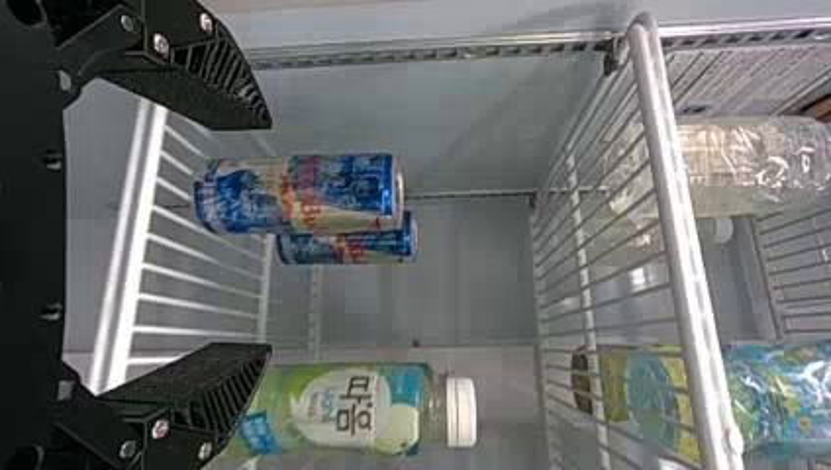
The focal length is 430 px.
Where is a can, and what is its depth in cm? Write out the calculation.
Location: (377, 247)
Edge pixels: (280, 260), (415, 235)
Size in pixels = √((415 − 280)² + (260 − 235)²) = 137 px
Real size ≈ 13.4 cm
Distance from the camera = focal length × real size ÷ size in pixels = 430 × 13.4 ÷ 137 = 42.1 cm
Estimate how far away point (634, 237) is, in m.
0.252
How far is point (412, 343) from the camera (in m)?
0.546
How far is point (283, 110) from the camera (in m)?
0.350
